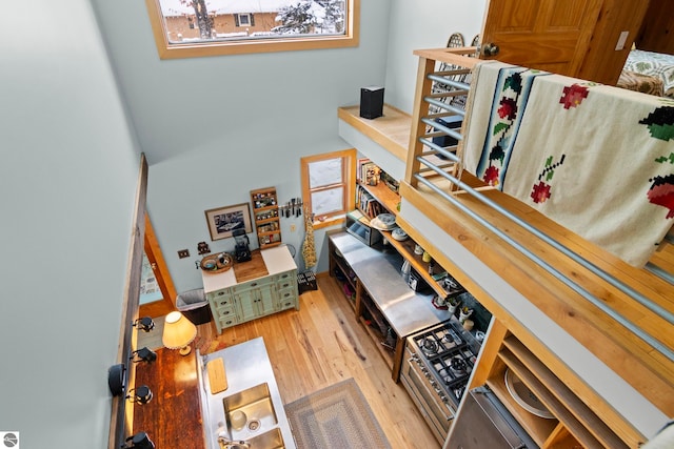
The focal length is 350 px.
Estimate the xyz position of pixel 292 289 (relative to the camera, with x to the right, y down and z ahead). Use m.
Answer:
(-0.58, 0.85, 4.55)

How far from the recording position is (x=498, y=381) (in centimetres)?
238

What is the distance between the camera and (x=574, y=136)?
122 centimetres

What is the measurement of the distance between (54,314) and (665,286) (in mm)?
2250

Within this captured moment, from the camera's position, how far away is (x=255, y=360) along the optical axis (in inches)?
136

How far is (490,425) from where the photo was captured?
2.33m

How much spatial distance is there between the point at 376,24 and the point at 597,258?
10.6 feet

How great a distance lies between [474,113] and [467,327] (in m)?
2.35

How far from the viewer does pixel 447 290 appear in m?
3.37

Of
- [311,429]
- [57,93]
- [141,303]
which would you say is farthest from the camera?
[141,303]

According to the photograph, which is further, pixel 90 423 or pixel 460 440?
pixel 460 440

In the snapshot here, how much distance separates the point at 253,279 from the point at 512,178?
331cm

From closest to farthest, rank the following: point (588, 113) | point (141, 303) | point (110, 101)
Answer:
point (588, 113)
point (110, 101)
point (141, 303)

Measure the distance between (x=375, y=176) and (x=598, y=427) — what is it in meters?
3.40

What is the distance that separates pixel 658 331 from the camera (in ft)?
4.34

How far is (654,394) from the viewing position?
1.13 meters

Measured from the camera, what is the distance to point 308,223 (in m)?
4.65

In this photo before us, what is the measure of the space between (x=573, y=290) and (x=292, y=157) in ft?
10.7

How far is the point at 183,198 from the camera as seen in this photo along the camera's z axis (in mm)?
3855

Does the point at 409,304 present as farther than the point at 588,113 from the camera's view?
Yes

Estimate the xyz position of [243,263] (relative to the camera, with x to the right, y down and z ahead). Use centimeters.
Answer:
(-118, 49, 441)

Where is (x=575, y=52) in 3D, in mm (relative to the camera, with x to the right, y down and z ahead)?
(1451, -1051, 2129)

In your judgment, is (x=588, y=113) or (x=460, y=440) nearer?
(x=588, y=113)
